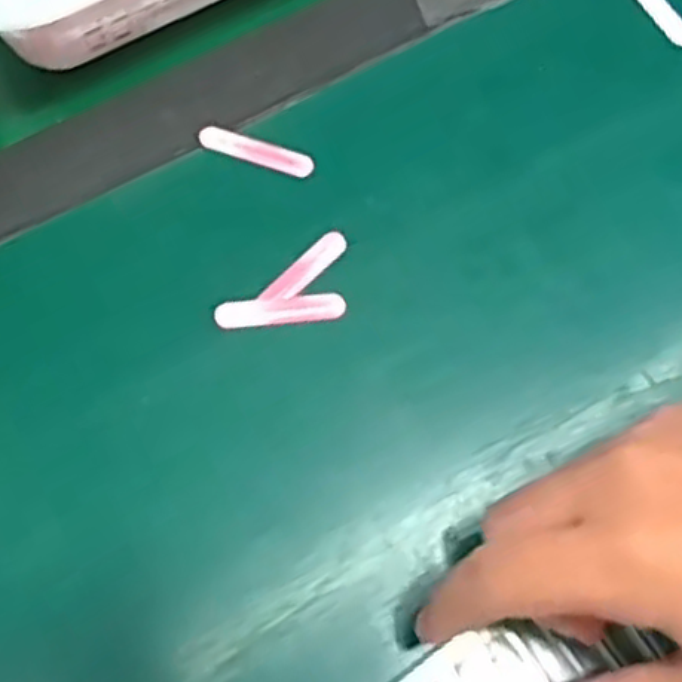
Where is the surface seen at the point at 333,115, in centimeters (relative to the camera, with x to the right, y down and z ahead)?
(-0.4, -10.1, 41.8)

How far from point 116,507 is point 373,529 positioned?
0.310ft

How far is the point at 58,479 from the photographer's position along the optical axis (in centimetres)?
36.7

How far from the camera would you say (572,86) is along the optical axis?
431 mm

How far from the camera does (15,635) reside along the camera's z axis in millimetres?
350

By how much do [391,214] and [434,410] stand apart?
0.083m

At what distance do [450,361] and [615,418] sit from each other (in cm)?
6.5

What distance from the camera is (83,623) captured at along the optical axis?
13.84 inches

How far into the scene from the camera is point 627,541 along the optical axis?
0.925ft

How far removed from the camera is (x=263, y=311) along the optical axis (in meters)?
0.389

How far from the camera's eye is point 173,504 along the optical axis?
36.7cm

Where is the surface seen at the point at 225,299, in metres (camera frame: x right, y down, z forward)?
(-0.047, -0.018, 0.390)

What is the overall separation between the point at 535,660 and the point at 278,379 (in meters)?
0.132

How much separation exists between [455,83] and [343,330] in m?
0.127

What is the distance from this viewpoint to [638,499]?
0.288 metres

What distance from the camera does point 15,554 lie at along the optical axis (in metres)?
0.359

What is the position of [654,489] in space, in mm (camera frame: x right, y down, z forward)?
(87, 39, 287)

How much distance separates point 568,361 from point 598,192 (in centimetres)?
7.9
